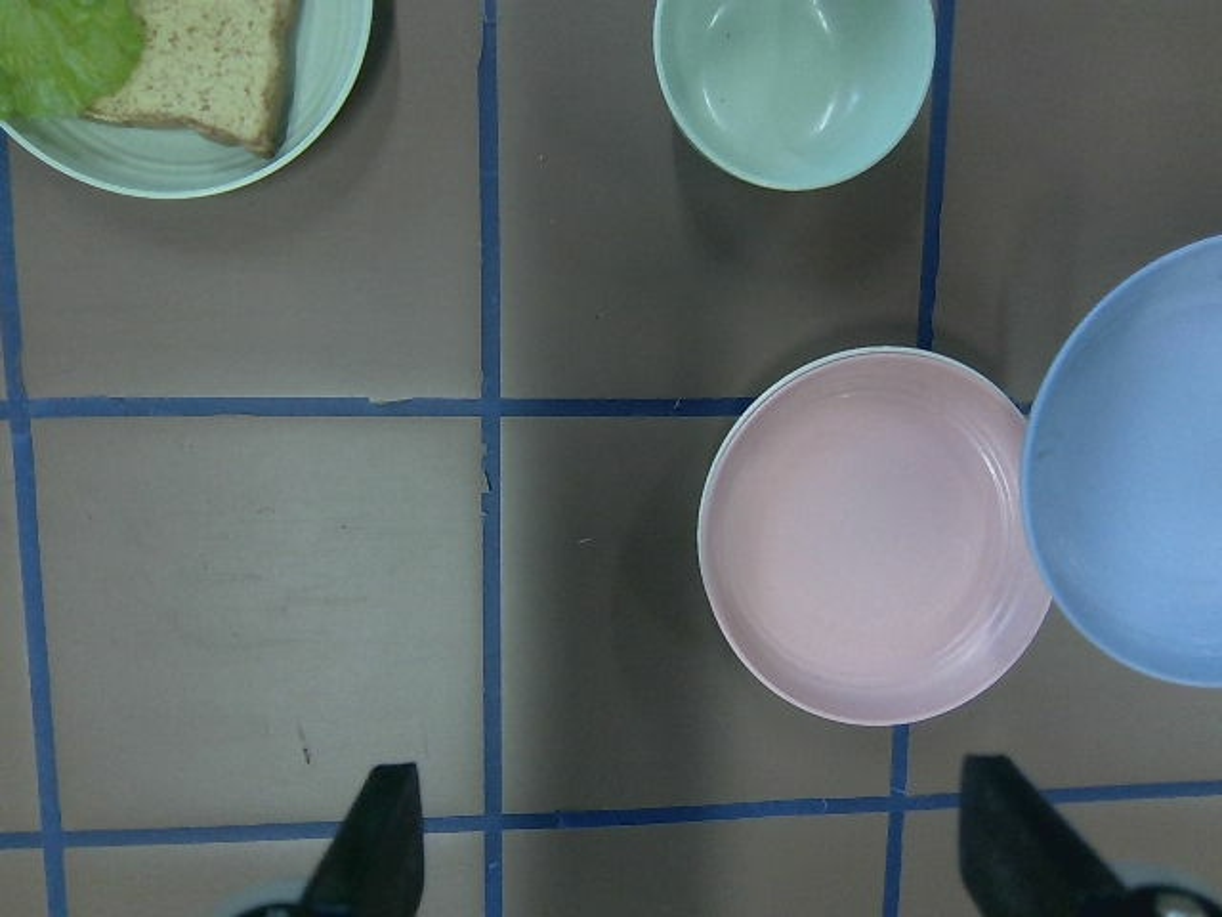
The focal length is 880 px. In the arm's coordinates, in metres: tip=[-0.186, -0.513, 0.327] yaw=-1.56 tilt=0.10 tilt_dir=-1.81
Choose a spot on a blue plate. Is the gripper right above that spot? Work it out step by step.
Blue plate: pixel (1121, 453)
Spot straight below the gripper: (582, 486)
Offset right in the picture ≈ 0.279 m
Offset up in the picture ≈ 0.021 m
Picture right, in the arm's axes = (cos(yaw), sin(yaw)) = (cos(-1.56), sin(-1.56)) = (0.011, -1.000)
Picture up, in the arm's axes = (-sin(yaw), cos(yaw)) = (1.000, 0.011)
Move = offset right · picture right + offset up · picture up = 0.279 · (0.011, -1.000) + 0.021 · (1.000, 0.011) = (0.024, -0.279) m
Target = tip + move = (-0.186, -0.513) + (0.024, -0.279) = (-0.162, -0.792) m
Length of the move = √(0.024² + (-0.279)²) = 0.280 m
Lined up (within 0.02 m)? 0.280 ≥ 0.02, so no
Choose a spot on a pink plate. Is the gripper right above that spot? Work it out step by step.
Pink plate: pixel (875, 587)
Spot straight below the gripper: (582, 486)
Offset right in the picture ≈ 0.168 m
Offset up in the picture ≈ -0.062 m
Picture right, in the arm's axes = (cos(yaw), sin(yaw)) = (cos(-1.56), sin(-1.56)) = (0.011, -1.000)
Picture up, in the arm's axes = (-sin(yaw), cos(yaw)) = (1.000, 0.011)
Move = offset right · picture right + offset up · picture up = 0.168 · (0.011, -1.000) + (-0.062) · (1.000, 0.011) = (-0.060, -0.169) m
Target = tip + move = (-0.186, -0.513) + (-0.060, -0.169) = (-0.246, -0.682) m
Length of the move = √((-0.060)² + (-0.169)²) = 0.179 m
Lined up (within 0.02 m)? 0.179 ≥ 0.02, so no
